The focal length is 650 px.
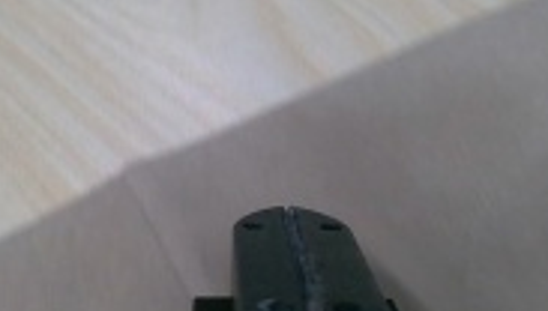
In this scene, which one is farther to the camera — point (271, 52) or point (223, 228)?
point (271, 52)

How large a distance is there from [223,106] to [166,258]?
40 mm

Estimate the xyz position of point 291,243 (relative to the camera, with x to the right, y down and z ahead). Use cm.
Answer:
(0.2, 1.3, 9.3)

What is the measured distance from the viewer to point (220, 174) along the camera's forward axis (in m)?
0.144

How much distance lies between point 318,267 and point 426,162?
2.70 inches

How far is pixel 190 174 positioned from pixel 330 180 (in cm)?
3.1

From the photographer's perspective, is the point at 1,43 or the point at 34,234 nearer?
the point at 34,234

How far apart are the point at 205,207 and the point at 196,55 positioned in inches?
1.64

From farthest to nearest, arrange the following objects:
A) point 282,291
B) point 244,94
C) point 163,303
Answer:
point 244,94 > point 163,303 > point 282,291

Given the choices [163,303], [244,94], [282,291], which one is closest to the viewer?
[282,291]

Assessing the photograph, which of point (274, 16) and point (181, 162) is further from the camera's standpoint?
point (274, 16)

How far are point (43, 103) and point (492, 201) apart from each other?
104 mm

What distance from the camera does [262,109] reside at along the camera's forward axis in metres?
0.153

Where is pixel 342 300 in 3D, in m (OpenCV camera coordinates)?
(0.008, 0.018, 0.079)

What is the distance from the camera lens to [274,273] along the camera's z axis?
84mm

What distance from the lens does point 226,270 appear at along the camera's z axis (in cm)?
13.2

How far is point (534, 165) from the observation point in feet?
0.487

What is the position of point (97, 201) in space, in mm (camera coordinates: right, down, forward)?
(-39, 10, 139)

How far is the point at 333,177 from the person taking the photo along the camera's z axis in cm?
14.5

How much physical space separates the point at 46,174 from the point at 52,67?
30 millimetres

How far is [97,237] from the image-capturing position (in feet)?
0.442

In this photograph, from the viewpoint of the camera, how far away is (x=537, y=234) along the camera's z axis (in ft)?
0.458

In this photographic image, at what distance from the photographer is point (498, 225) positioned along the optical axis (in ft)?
0.460
